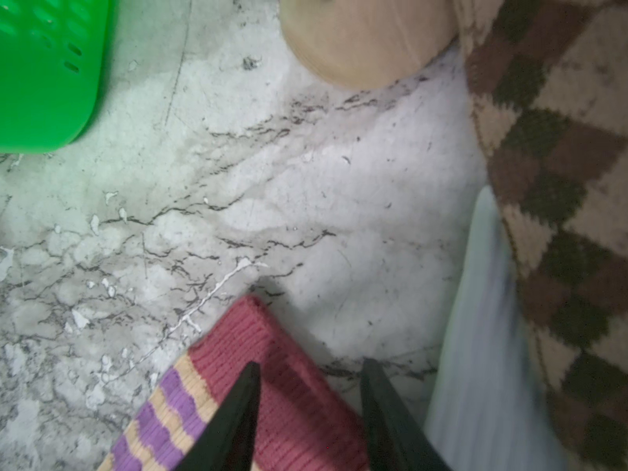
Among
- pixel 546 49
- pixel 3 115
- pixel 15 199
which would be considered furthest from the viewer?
pixel 15 199

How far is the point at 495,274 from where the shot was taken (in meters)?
0.087

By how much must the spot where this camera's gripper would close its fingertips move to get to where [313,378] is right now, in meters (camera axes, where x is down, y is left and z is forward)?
(0.002, -0.001, 0.004)

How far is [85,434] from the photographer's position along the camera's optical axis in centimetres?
13.8

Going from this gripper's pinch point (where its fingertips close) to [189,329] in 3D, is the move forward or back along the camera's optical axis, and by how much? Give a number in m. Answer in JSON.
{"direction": "forward", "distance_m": 0.025}

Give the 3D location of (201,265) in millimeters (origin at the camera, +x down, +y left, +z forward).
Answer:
(13, 51, 119)

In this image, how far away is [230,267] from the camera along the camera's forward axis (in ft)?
0.379

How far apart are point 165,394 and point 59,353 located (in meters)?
0.072

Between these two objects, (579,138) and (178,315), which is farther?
(178,315)

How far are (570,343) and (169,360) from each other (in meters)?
0.147

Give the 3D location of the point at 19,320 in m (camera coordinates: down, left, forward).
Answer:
(0.046, 0.171, 0.151)

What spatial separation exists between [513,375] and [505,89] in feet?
0.250

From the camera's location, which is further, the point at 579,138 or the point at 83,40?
the point at 83,40

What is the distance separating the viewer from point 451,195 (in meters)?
0.093

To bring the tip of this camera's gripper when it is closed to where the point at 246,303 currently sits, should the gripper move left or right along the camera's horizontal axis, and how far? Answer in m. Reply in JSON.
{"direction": "left", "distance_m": 0.026}

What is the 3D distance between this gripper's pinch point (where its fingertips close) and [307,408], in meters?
0.013

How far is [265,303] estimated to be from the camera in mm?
111

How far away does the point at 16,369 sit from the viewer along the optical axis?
152mm

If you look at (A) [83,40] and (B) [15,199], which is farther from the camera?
(B) [15,199]

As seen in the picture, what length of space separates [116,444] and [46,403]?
52 mm

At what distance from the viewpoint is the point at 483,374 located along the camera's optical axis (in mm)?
83

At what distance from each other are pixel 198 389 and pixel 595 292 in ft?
0.458

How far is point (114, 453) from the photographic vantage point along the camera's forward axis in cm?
13.2

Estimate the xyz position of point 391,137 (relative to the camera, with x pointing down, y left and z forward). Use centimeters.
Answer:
(-3.4, -2.8, 9.7)

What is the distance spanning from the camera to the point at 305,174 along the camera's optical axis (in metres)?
0.106

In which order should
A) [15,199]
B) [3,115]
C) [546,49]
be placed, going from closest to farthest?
1. [546,49]
2. [3,115]
3. [15,199]

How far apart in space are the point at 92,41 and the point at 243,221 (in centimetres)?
10.2
